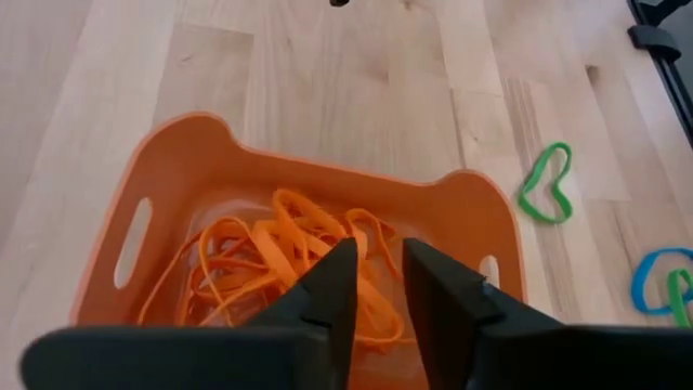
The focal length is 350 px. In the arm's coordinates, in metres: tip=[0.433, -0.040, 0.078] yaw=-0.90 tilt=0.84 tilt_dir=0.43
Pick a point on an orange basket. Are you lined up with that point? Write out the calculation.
Orange basket: pixel (200, 178)
Going straight down, the gripper lands at: (330, 303)
Gap right in the image ≈ -0.068 m
Gap up in the image ≈ 0.048 m
Image right, in the arm's axes = (cos(yaw), sin(yaw)) = (cos(-0.90), sin(-0.90)) = (0.622, -0.783)
Image up, in the arm's axes = (-sin(yaw), cos(yaw)) = (0.783, 0.622)
Move = gap right × image right + gap up × image up = -0.068 × (0.622, -0.783) + 0.048 × (0.783, 0.622) = (-0.005, 0.083) m
Goal = tip + move = (0.433, -0.040) + (-0.005, 0.083) = (0.428, 0.043) m
Distance to move = √((-0.005)² + 0.083²) = 0.083 m
Lined up (within 0.02 m)? 0.083 ≥ 0.02, so no
